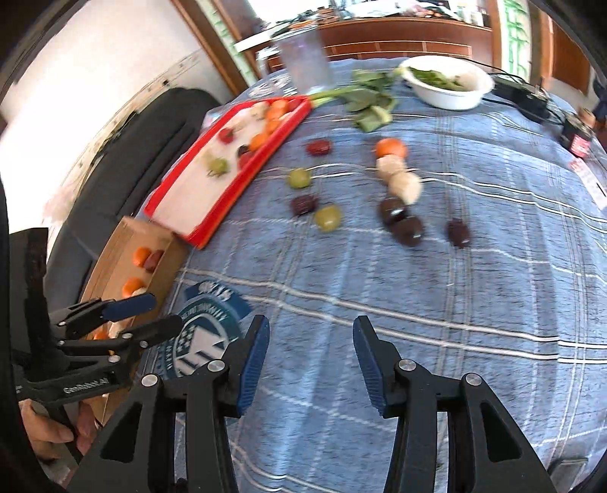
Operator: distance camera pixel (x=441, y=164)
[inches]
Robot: 8.2 inches
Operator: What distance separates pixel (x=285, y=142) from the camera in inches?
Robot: 12.3 inches
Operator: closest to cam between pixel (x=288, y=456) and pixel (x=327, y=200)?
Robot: pixel (x=288, y=456)
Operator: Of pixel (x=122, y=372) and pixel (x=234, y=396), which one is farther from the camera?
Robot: pixel (x=122, y=372)
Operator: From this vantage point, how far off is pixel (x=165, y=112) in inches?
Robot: 33.3 inches
